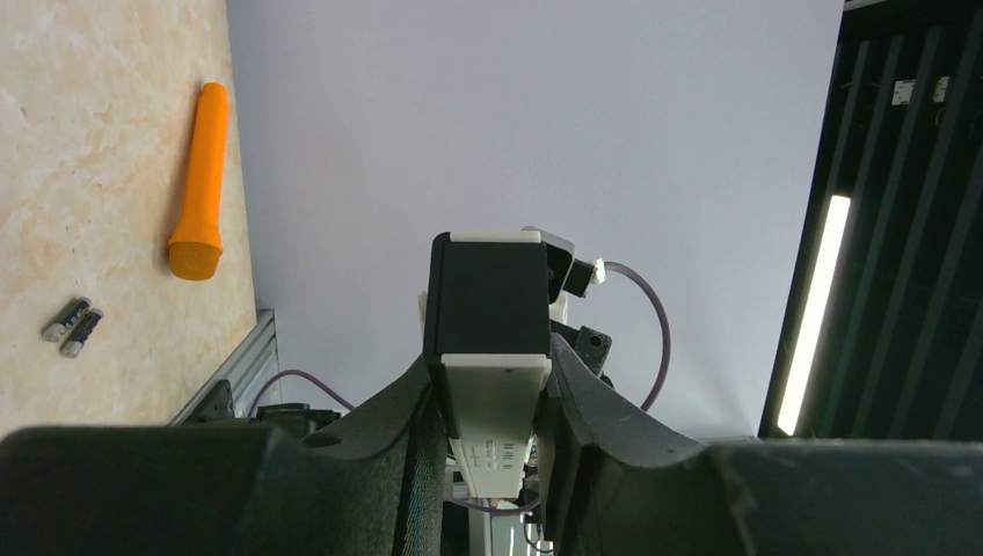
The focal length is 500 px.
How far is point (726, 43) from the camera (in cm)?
79.1
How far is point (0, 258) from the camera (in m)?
0.311
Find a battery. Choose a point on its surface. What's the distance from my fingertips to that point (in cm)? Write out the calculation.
Where the fingertips would meet: pixel (499, 343), depth ≈ 14.9 cm
Battery: pixel (80, 306), depth ≈ 37.2 cm
Ahead = object depth − fingertip depth = 37.2 − 14.9 = 22.3 cm
Right of the fingertips ≈ -31.5 cm
Down from the fingertips ≈ 0.2 cm
Total distance = √(ahead² + right² + down²) = √(22.3² + (-31.5)² + 0.2²) = 38.6 cm
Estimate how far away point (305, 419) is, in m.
0.530
